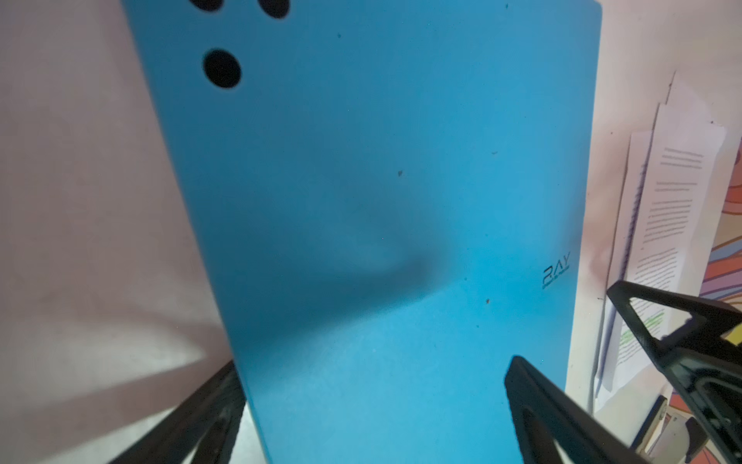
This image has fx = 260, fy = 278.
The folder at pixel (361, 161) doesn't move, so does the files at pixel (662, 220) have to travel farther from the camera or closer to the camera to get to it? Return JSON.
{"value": "closer"}

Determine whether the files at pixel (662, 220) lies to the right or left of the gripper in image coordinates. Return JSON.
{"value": "right"}

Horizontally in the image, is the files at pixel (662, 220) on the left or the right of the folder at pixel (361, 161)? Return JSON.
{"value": "right"}

